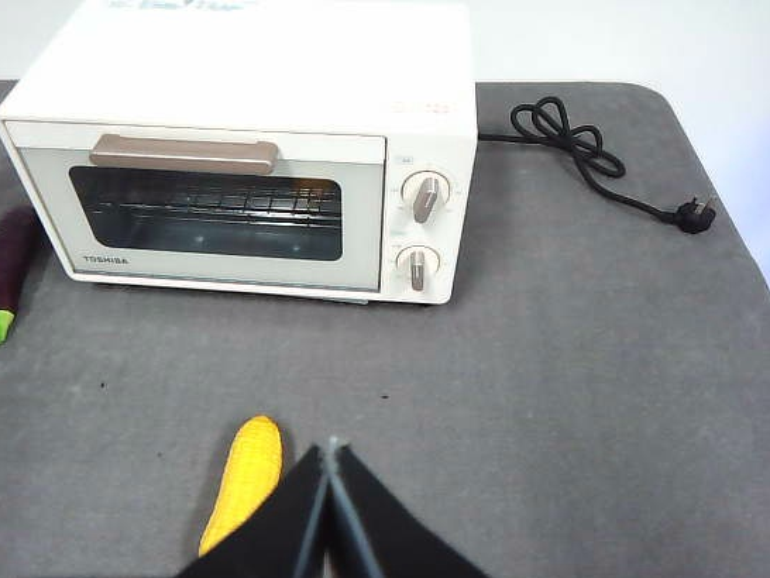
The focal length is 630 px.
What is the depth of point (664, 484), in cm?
49.5
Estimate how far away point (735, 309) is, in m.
0.61
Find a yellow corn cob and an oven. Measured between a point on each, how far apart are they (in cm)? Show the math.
Yellow corn cob: pixel (243, 482), depth ≈ 45.0 cm
Oven: pixel (223, 128), depth ≈ 46.2 cm
Difference in the image plane ≈ 25.5 cm
Depth difference = 46.2 - 45.0 = 1.2 cm
Total distance = sqrt(difference in the image plane^2 + depth difference^2) = sqrt(25.5^2 + 1.2^2) = 25.5 cm
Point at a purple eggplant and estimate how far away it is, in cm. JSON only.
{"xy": [6, 269], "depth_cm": 61.0}
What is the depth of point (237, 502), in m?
0.44
